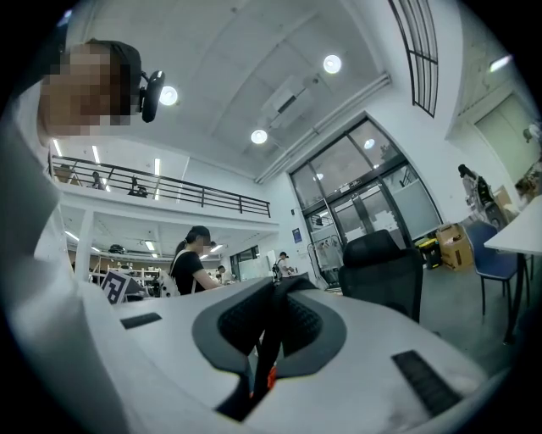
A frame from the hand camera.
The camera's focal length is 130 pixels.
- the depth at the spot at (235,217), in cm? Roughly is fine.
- 383 cm.
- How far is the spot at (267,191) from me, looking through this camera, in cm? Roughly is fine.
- 575 cm.
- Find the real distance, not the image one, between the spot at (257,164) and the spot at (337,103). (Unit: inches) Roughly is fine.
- 168 in.
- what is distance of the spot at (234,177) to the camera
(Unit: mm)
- 4998 mm.
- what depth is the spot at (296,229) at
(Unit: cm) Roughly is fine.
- 429 cm.
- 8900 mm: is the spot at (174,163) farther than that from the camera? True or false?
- False.
